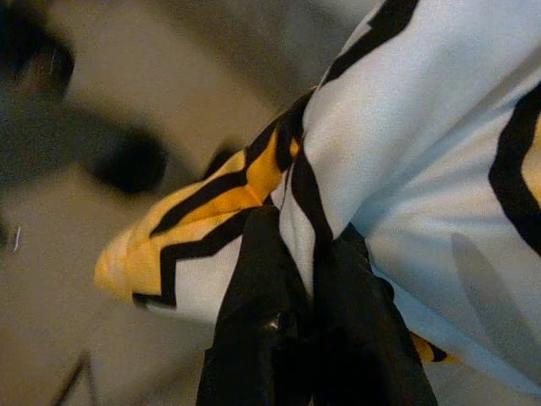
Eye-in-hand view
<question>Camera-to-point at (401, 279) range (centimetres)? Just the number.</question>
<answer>9.3</answer>
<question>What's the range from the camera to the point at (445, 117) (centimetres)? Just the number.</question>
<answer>7.3</answer>
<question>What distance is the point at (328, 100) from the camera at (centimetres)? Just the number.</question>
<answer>7.1</answer>
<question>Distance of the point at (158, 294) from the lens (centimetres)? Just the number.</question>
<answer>11.5</answer>
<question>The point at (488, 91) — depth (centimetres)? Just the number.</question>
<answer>7.4</answer>
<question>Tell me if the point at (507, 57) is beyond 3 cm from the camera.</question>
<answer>Yes</answer>
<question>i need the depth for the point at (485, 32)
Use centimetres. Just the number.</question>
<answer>6.5</answer>
